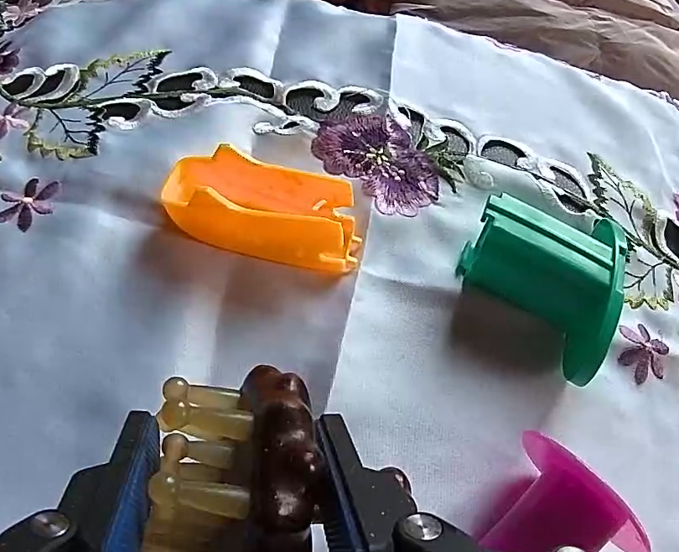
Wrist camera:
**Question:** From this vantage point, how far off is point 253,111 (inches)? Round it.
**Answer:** Around 9 inches

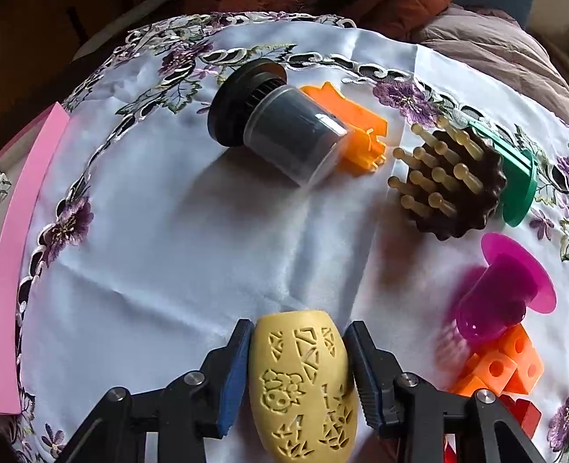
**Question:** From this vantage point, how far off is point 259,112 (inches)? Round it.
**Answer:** Around 5 inches

